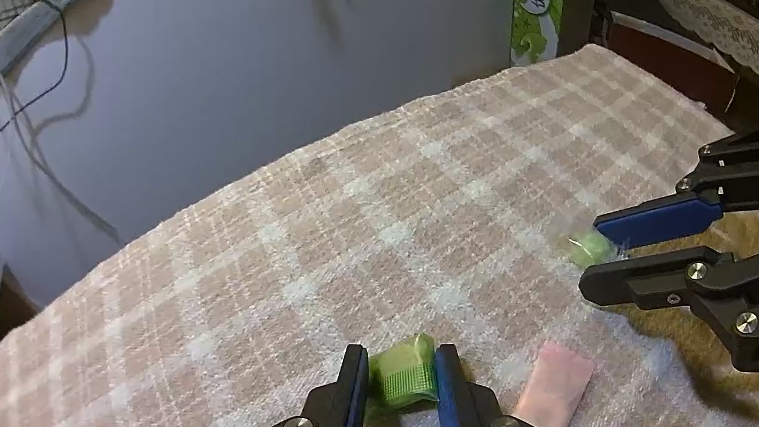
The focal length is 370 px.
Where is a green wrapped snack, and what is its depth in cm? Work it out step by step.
Pixel: (401, 380)
Edges: (399, 341), (403, 410)
Size in pixels = sqrt((403 - 399)**2 + (410 - 341)**2) = 69 px
Actual size ~ 2.3 cm
Distance = focal length * actual size / size in pixels = 370 * 2.3 / 69 = 12.3 cm
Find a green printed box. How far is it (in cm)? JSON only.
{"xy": [536, 9], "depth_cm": 60.7}
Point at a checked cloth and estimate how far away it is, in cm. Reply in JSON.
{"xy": [347, 220], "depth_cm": 17.2}
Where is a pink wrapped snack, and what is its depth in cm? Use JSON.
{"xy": [553, 393], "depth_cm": 11.3}
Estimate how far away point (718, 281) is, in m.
0.081
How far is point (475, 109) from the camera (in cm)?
22.4
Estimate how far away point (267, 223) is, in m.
0.175
